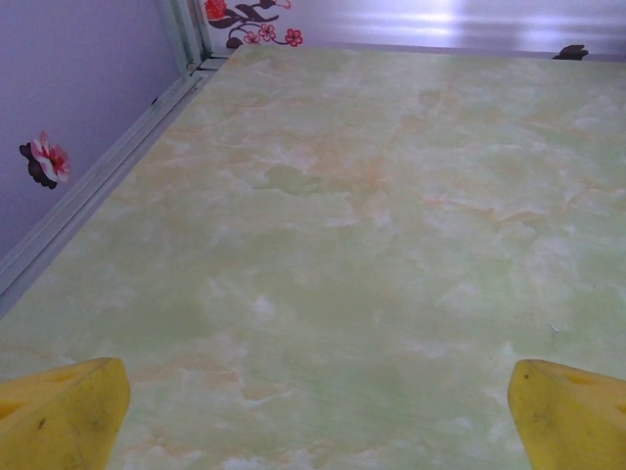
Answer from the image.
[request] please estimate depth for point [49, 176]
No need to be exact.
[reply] About 31 cm
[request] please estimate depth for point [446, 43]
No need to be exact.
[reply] About 39 cm
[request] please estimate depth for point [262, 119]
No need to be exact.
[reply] About 31 cm
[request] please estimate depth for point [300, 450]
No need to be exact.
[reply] About 15 cm
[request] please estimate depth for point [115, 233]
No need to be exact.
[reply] About 24 cm
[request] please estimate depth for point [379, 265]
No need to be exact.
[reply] About 21 cm
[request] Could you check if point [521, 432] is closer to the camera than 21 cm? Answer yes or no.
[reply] Yes
